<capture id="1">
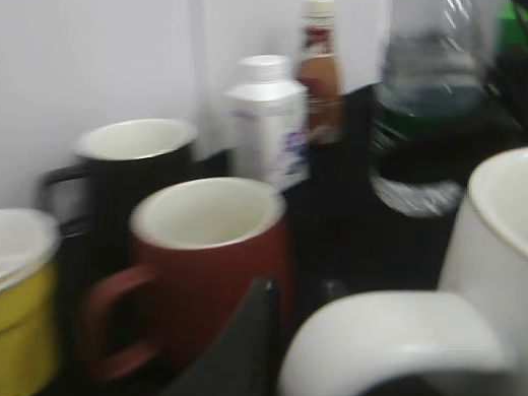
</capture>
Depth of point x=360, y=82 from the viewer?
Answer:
808 millimeters.
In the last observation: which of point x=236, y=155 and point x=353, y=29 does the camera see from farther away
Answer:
Point x=353, y=29.
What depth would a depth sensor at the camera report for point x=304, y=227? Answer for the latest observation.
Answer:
481 millimeters.
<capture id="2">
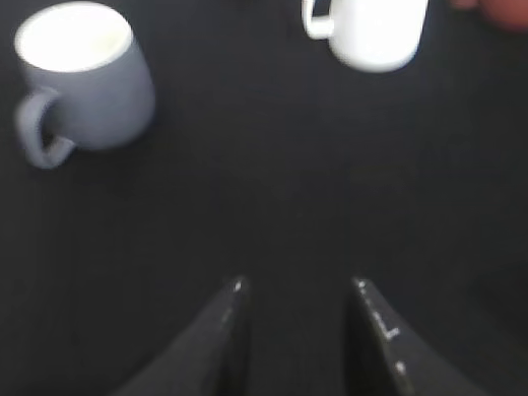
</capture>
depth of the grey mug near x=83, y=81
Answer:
345 millimeters.
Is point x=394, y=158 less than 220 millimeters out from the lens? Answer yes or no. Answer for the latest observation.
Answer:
No.
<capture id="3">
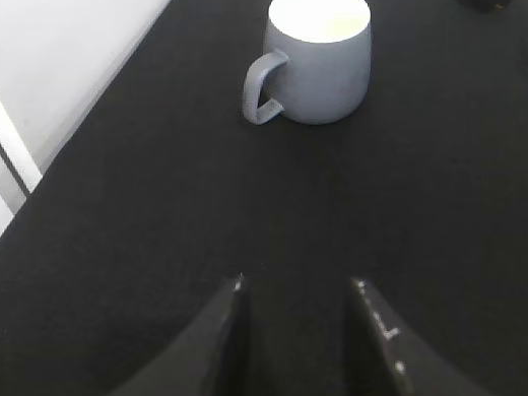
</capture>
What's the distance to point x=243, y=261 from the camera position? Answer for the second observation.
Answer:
326 millimeters.
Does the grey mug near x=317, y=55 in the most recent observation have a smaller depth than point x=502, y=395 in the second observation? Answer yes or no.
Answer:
No.
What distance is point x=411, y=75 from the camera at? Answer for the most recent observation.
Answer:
434 millimeters.
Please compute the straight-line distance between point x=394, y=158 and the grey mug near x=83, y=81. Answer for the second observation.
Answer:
232 millimeters.
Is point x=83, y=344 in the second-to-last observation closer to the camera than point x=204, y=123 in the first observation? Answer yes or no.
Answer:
Yes.
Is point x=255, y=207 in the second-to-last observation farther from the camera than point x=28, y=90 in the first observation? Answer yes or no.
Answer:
No.
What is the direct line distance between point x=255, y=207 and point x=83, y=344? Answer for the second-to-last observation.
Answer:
136 millimeters.
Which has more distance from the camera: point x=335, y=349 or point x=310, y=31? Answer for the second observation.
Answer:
Point x=310, y=31.
